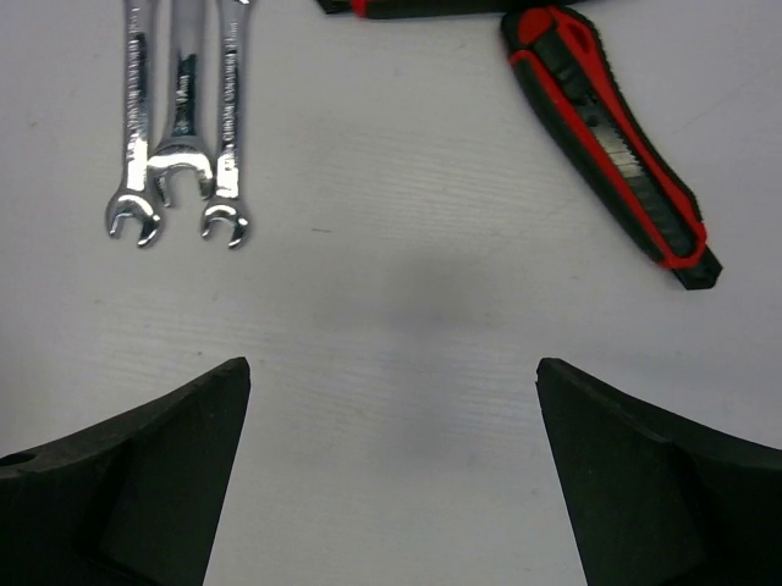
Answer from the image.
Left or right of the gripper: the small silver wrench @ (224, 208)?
left
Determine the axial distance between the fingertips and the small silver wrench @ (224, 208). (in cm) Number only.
11.8
